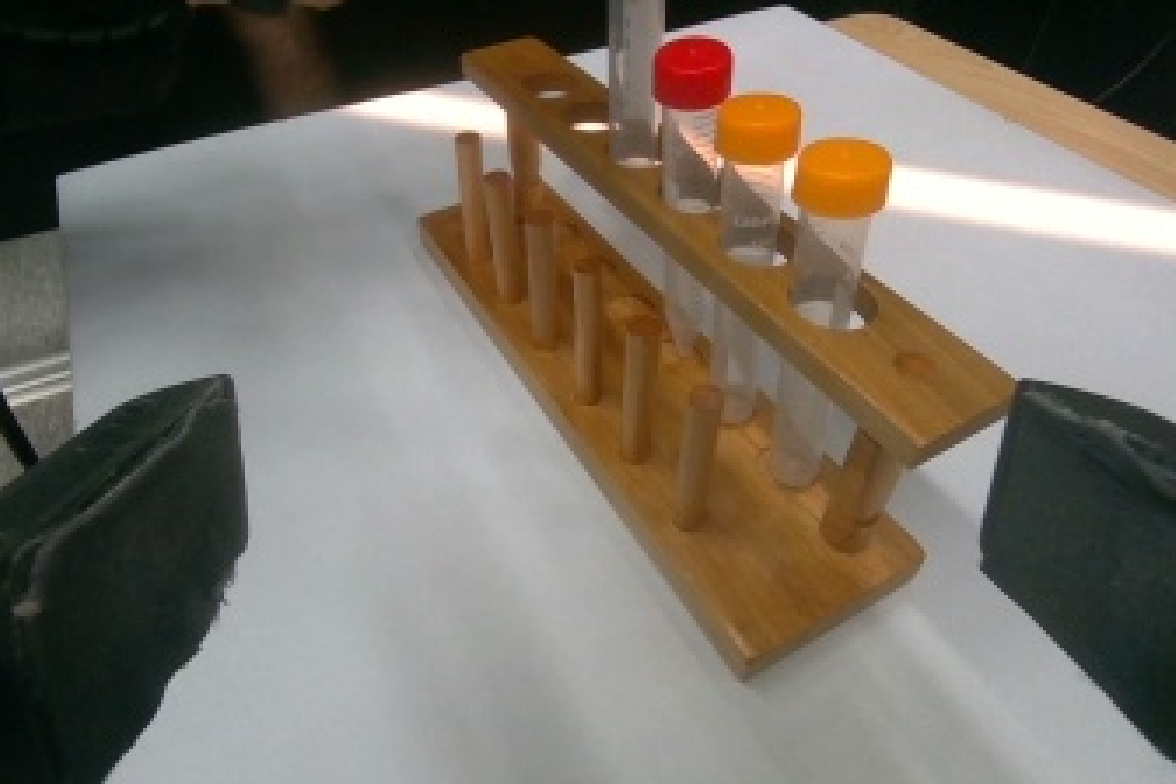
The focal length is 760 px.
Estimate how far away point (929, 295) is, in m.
0.328
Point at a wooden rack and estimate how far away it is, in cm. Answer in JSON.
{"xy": [778, 558], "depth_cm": 22.5}
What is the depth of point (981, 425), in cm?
17.3
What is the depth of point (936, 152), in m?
0.410
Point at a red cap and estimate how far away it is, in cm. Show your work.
Location: (691, 57)
Opposite edges: (656, 71), (729, 71)
Apparent size = 729 - 656 = 73 px
True size ≈ 1.9 cm
Distance from the camera = focal length * true size / apparent size = 760 * 1.9 / 73 = 19.8 cm
